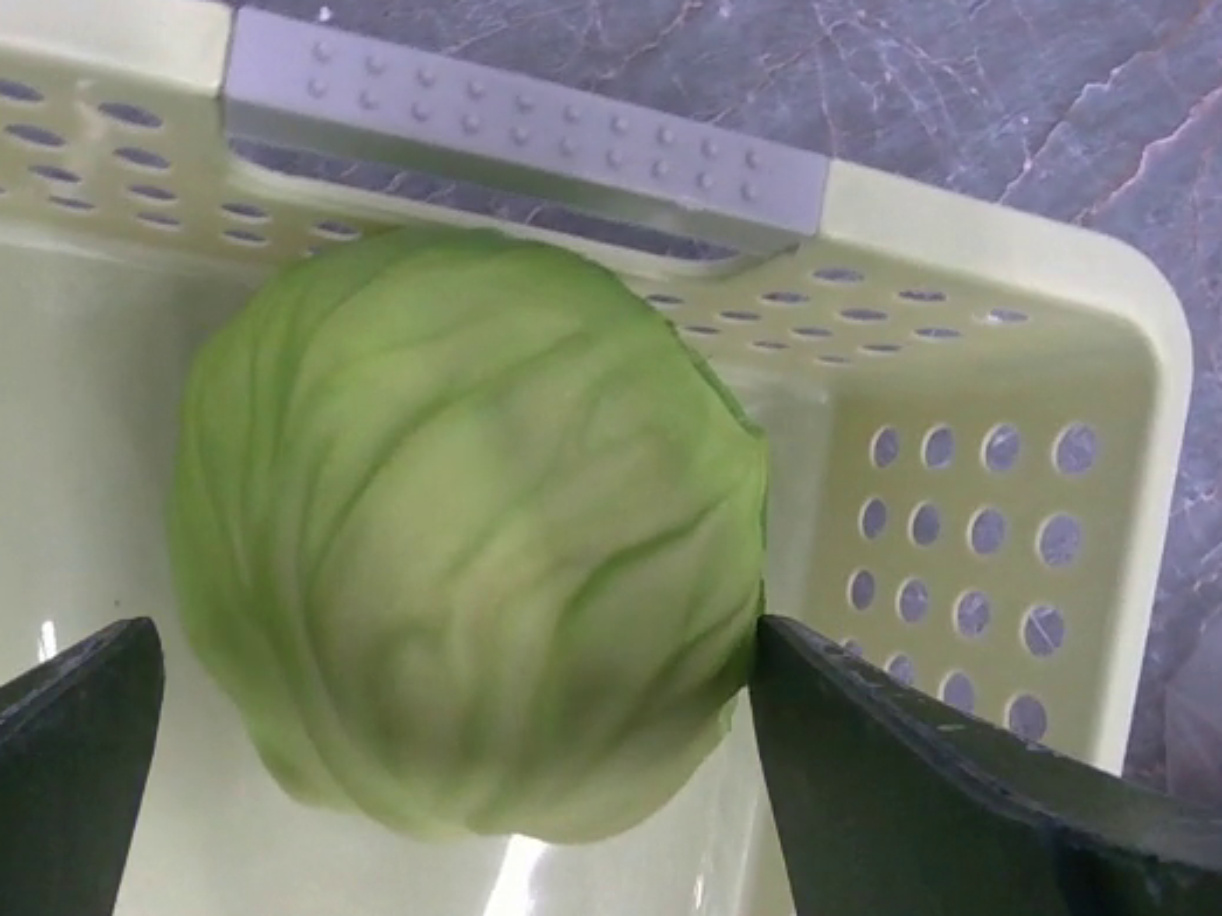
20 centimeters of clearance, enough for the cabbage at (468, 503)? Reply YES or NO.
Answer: YES
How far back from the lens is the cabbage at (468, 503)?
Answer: Roughly 0.125 meters from the viewpoint.
